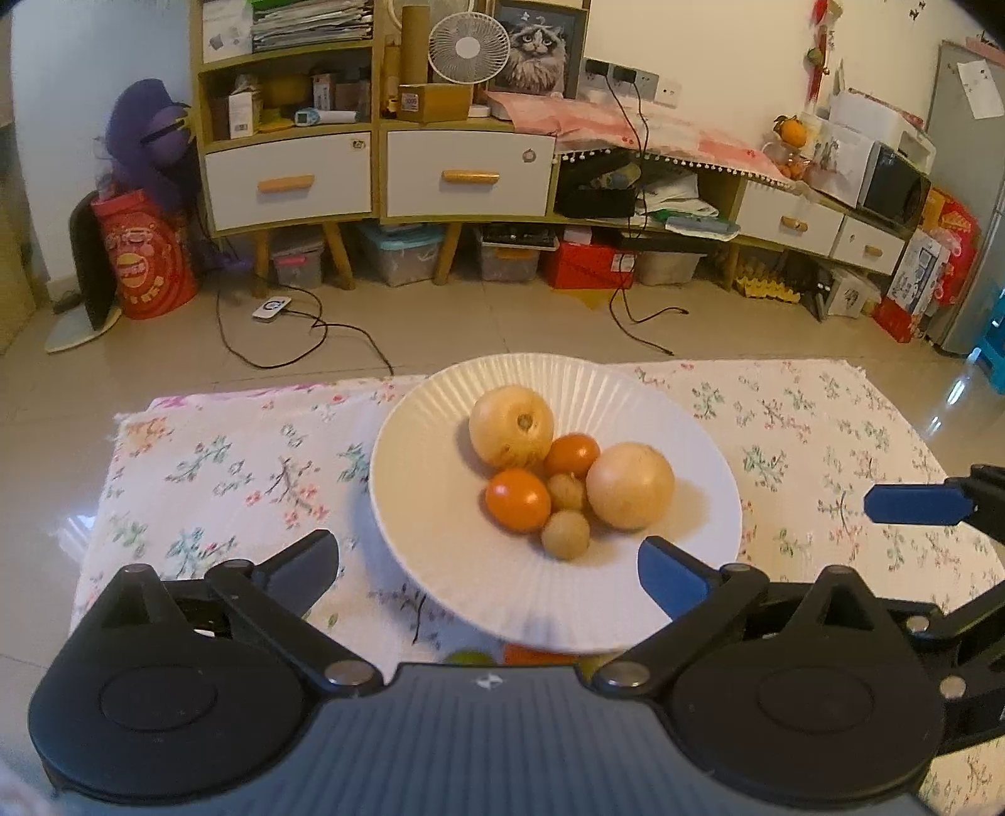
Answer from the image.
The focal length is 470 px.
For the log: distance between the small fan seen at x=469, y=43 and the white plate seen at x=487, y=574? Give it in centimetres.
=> 107
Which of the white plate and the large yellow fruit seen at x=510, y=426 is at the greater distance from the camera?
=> large yellow fruit
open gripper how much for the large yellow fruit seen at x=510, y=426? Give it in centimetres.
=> 5
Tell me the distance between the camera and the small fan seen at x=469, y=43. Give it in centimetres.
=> 77
